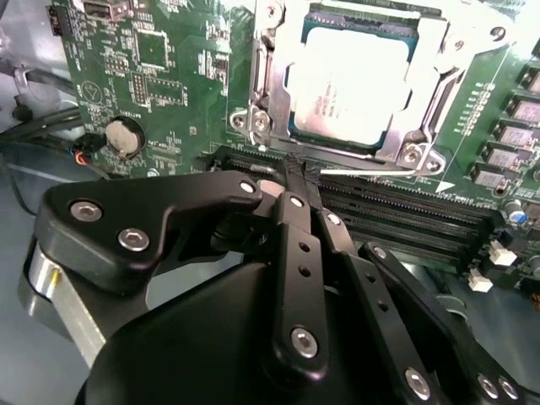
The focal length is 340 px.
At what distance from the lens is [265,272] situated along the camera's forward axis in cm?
8.8

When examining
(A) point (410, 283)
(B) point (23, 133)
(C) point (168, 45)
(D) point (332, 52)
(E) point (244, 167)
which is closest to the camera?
(A) point (410, 283)

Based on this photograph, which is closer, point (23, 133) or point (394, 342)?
point (394, 342)

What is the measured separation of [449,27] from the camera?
11.8cm

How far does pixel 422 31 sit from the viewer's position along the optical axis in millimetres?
119

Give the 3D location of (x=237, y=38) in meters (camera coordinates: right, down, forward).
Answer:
(-0.013, -0.070, 0.143)

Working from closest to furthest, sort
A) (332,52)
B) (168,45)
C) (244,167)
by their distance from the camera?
(332,52), (168,45), (244,167)

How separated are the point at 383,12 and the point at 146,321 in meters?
0.126

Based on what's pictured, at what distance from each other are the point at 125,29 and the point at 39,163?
12.8 cm

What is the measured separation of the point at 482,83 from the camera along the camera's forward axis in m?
0.128

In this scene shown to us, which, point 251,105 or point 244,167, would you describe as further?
point 244,167

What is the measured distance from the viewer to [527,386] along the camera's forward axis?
141 mm

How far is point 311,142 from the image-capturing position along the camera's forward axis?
0.513ft

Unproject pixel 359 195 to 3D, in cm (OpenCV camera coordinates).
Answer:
(4.6, -0.3, 17.2)

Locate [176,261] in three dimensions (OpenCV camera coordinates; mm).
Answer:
(-28, 19, 103)

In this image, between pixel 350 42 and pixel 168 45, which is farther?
pixel 168 45

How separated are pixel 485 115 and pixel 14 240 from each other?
23.5 centimetres

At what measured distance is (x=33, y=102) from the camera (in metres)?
0.217

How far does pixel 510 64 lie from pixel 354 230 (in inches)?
3.96

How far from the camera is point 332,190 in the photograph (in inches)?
6.83

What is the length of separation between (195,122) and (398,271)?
121mm

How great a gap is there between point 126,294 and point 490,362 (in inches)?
3.62

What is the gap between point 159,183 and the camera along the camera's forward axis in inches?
3.66
